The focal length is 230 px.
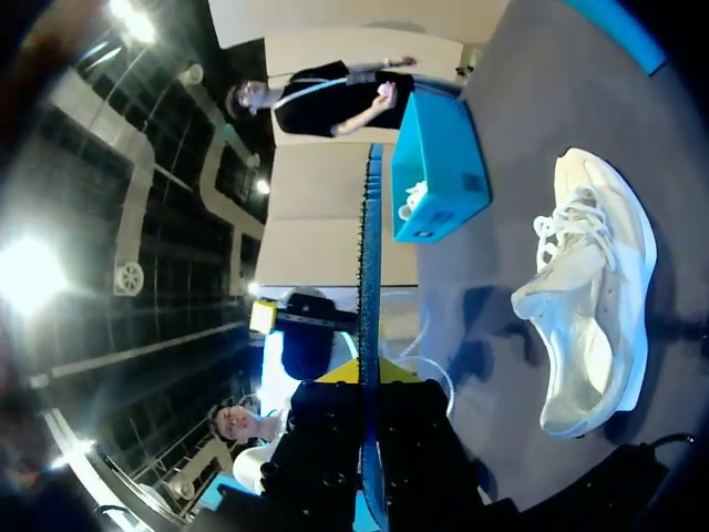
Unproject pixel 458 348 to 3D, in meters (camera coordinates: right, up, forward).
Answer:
(0.236, -0.205, 0.573)

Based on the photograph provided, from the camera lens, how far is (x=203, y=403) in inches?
148.76

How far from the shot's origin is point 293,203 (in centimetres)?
210.0

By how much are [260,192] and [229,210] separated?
2.894 ft

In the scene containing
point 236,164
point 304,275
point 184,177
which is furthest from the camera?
point 236,164

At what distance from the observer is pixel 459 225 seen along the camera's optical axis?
0.565 m

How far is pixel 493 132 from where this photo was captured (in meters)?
0.359

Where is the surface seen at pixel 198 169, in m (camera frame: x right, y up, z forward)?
(-3.381, 2.040, 3.342)

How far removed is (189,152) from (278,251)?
3.447m

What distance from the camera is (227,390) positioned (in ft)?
15.441

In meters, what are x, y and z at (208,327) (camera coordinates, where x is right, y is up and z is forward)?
(-3.664, -1.249, 4.267)

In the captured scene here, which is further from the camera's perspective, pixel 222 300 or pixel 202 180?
pixel 222 300

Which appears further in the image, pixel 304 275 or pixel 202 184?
pixel 202 184

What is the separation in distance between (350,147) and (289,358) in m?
2.342

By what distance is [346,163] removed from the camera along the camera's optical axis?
2.131 m

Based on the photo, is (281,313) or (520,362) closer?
(281,313)

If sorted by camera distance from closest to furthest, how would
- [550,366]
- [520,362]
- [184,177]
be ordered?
1. [550,366]
2. [520,362]
3. [184,177]

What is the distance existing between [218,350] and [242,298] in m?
1.506

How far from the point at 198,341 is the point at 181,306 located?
0.959 meters

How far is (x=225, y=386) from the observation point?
15.191 feet

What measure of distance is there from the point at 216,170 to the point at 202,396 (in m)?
5.103

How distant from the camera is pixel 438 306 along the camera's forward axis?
2.427 ft

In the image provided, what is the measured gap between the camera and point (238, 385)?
16.880ft
